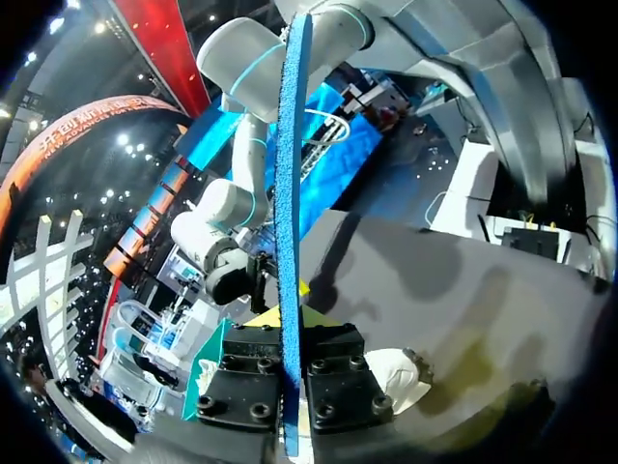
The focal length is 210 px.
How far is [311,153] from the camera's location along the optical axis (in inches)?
94.08

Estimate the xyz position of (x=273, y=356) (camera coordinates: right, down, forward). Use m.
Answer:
(-0.012, 0.051, 0.072)

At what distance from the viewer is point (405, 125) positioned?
267.1cm

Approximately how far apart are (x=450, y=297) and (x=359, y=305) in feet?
0.708

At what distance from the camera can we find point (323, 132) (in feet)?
7.851

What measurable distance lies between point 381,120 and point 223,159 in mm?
2717

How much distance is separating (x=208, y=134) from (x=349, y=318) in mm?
2381

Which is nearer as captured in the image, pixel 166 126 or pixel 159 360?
pixel 159 360

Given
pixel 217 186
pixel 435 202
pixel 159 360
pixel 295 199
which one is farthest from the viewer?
pixel 159 360

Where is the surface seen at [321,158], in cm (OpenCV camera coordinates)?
(22.9, -90.4, 240.3)

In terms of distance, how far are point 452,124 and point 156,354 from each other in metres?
5.906

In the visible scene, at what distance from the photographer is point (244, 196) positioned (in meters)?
0.472

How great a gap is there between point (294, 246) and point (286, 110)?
1.81 inches

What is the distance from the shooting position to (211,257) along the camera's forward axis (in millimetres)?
367

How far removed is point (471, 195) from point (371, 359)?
0.693m

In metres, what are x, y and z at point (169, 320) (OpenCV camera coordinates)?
(-3.343, 2.233, 3.991)

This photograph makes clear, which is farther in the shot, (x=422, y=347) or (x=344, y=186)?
(x=344, y=186)

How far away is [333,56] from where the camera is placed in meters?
0.238

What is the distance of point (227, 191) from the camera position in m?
0.445

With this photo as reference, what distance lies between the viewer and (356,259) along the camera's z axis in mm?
558

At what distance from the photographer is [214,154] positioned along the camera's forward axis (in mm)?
2060

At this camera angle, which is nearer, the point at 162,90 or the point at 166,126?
the point at 162,90

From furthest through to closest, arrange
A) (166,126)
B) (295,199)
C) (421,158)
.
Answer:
(166,126)
(421,158)
(295,199)
